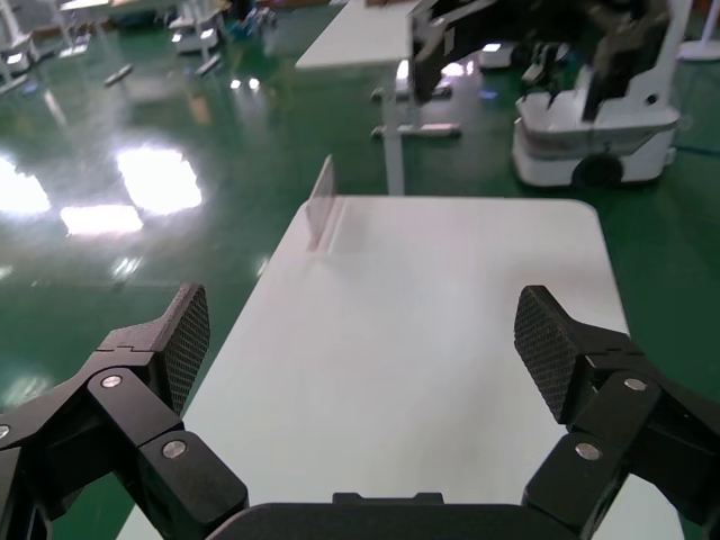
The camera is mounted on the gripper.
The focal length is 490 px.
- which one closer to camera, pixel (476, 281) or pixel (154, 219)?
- I'd say pixel (476, 281).
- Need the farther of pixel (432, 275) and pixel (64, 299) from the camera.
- The more distant is pixel (64, 299).
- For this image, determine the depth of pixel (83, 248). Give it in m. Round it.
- Roughly 2.3 m from the viewpoint.
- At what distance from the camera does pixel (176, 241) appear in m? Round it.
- I'd say 2.3 m.
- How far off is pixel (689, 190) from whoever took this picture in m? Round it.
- Its depth is about 2.2 m.
